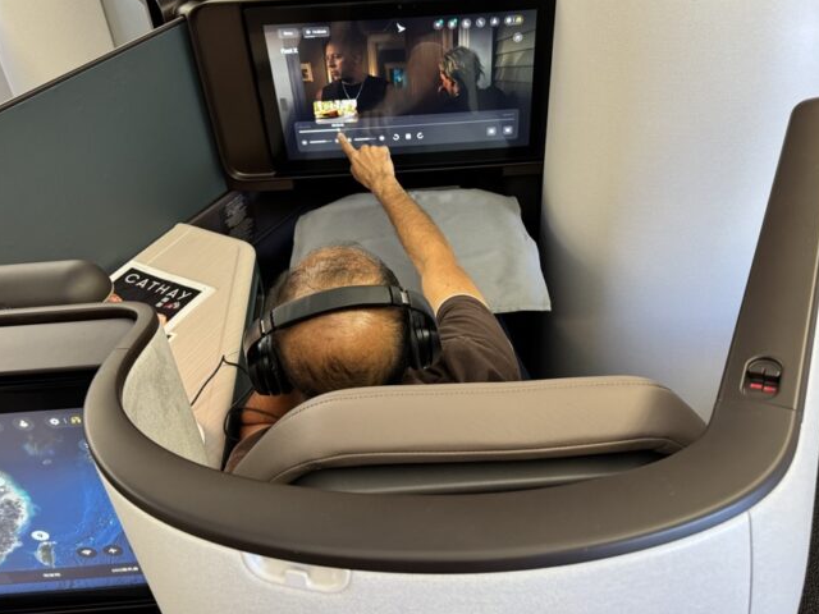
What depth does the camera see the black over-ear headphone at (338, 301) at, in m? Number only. 1.000
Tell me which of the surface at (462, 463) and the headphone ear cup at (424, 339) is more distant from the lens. headphone ear cup at (424, 339)
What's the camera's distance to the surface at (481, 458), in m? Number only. 0.698
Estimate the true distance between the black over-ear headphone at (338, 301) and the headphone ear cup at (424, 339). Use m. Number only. 0.122
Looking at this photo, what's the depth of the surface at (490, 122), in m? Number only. 1.525
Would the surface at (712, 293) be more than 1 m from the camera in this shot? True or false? True.
